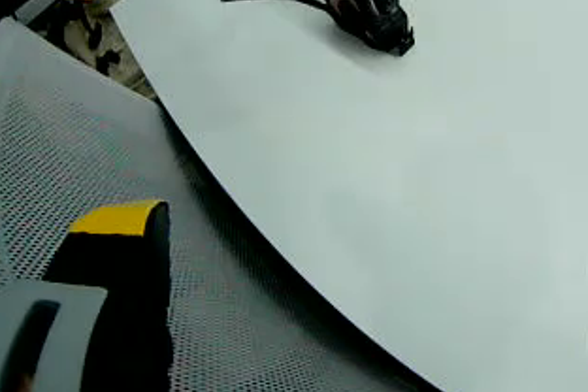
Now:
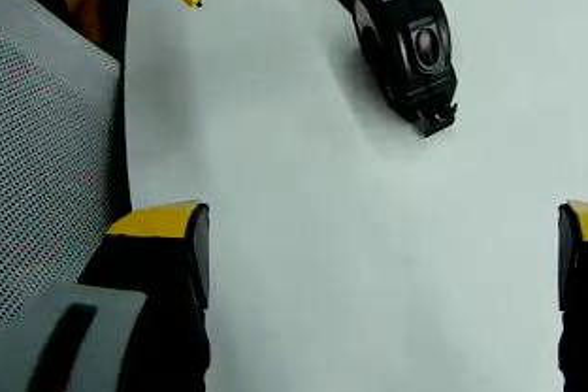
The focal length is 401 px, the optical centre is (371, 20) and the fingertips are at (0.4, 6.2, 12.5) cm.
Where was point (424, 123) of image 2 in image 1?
[396, 50]
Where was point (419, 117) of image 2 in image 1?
[392, 47]
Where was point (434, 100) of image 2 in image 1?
[397, 29]
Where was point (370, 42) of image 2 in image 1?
[347, 9]
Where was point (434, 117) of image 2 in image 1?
[401, 42]
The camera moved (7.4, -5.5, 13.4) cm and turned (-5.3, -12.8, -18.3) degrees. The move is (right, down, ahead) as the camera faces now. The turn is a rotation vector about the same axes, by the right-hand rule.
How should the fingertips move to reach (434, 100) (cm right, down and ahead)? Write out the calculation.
Match in image 1: (397, 29)
Lens distortion: small
With the camera's turn undone = (397, 29) rotated by (5.3, 12.8, 18.3) degrees = (490, 15)
Disparity in y = 15 - 100 = -85 px
Pixels from centre = 15 - 20 = -5 px
Depth = (focal length * move down - pixels from centre * move ahead) / disparity = (401 * (-5.5) - (-5) * 13.4) / (-85) = (-2205.5 - (-67)) / (-85) = -2138.5 / (-85) = 25.2 cm
Right of the camera: about 4.1 cm
Down from the camera: about 5.1 cm
Offset = (right, down, depth) - fingertips = (4.1, 5.1, 25.2) - (0.4, 6.2, 12.5) = (3.7, -1.1, 12.7) cm
If I closed now, would that point be between the fingertips? no
